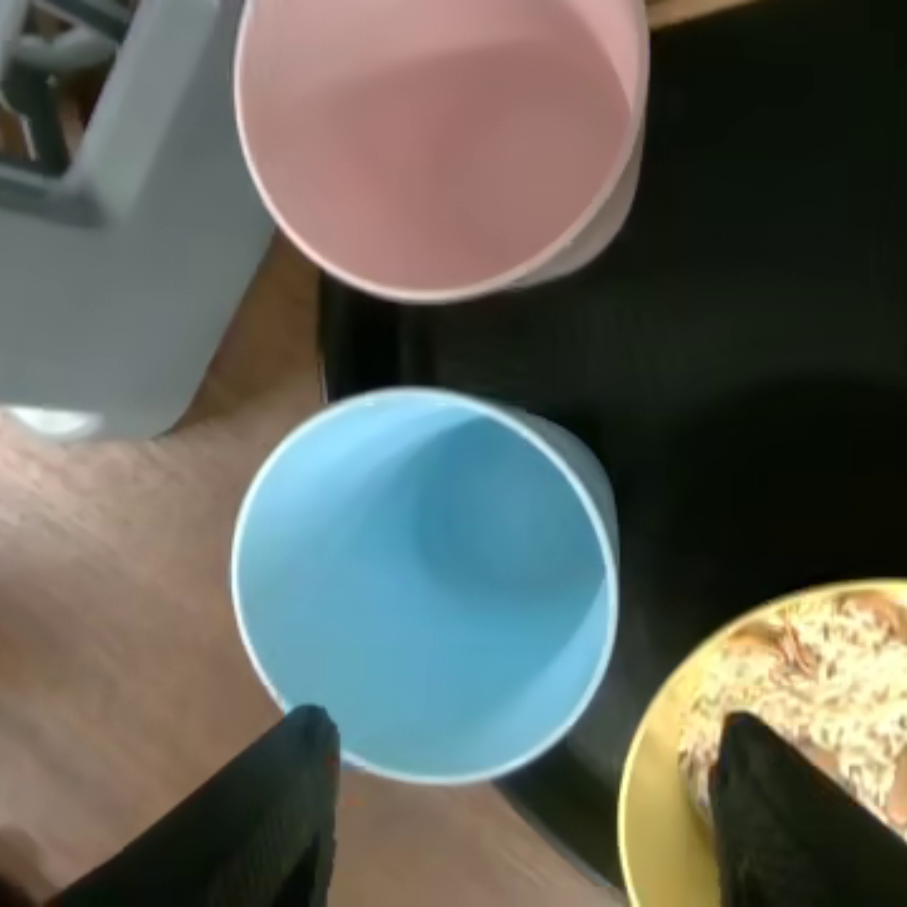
the pink cup located at 439,114 sideways distance from gripper (mm; use signs: + is right): -21
Own-frame vertical TCP shift toward the pink cup located at 439,114: up
sideways offset of the blue cup located at 422,565 from fingertips (mm; positive means right): -28
the pink cup located at 439,114 forward separation from fingertips along the gripper's axis (mm): 154
